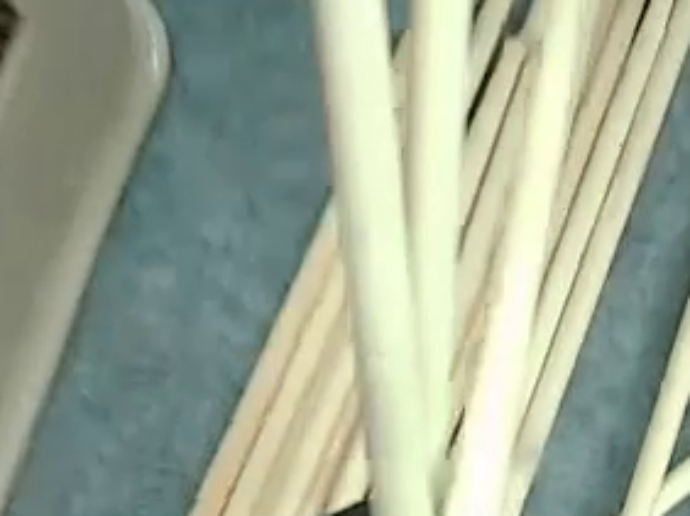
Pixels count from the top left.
* **estimated 3D distance, point column 595, row 28 to point column 551, row 480:** 9.5 centimetres.
* **estimated 3D distance, point column 674, row 404 to point column 287, row 1:** 11.7 centimetres.
* **est. distance point column 218, row 213 to point column 588, row 328:** 8.0 centimetres.
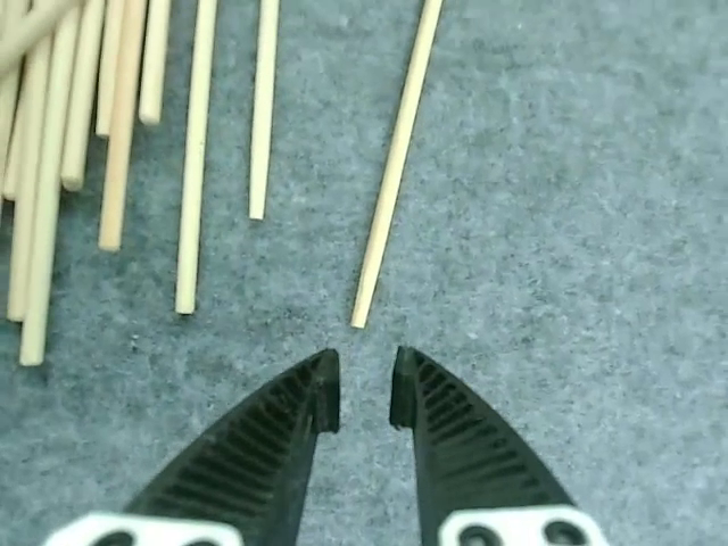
* **estimated 3D distance, point column 270, row 94 to point column 237, row 466:** 13.1 centimetres.
* **estimated 3D distance, point column 597, row 137 to point column 150, row 71:** 15.9 centimetres.
* **est. distance point column 167, row 100 to point column 275, row 296:** 7.8 centimetres.
